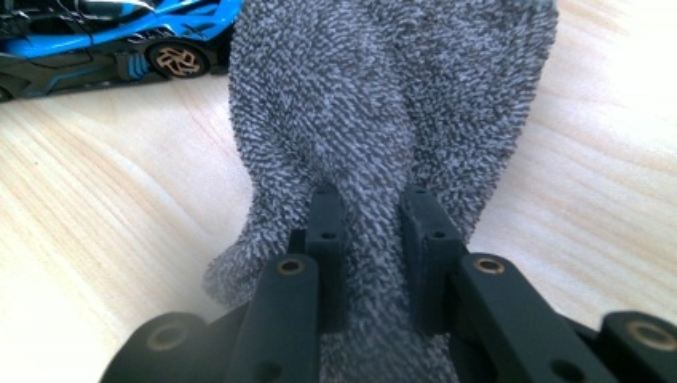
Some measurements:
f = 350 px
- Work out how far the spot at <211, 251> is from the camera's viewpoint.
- 0.128 m
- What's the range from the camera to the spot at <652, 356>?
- 0.049 m
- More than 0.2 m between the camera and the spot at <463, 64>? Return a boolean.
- false
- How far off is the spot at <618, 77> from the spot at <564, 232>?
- 0.071 m
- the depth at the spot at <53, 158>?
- 0.146 m
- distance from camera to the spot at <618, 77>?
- 0.137 m
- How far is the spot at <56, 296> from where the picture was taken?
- 0.127 m
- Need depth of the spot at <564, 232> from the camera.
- 0.120 m
